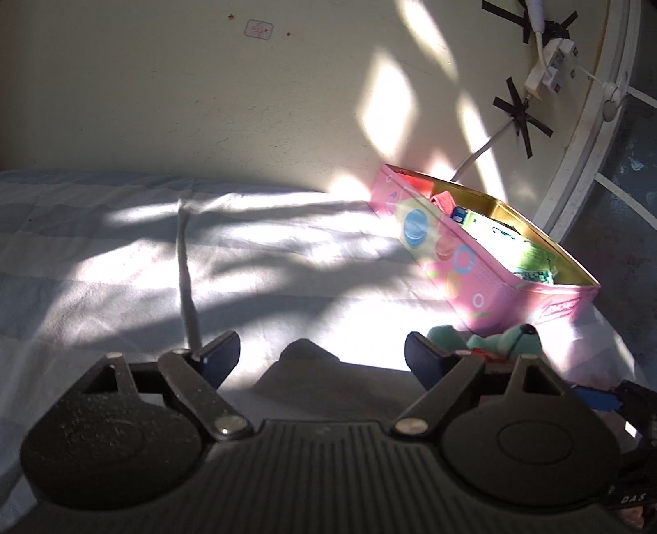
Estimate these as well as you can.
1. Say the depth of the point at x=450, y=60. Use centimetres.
36.7
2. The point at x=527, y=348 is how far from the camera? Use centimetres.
16.3
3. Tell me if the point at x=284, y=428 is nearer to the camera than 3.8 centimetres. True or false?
false
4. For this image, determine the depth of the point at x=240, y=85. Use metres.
0.332
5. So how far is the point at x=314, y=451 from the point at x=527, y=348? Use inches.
7.0
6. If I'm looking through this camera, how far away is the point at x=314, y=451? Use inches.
2.1
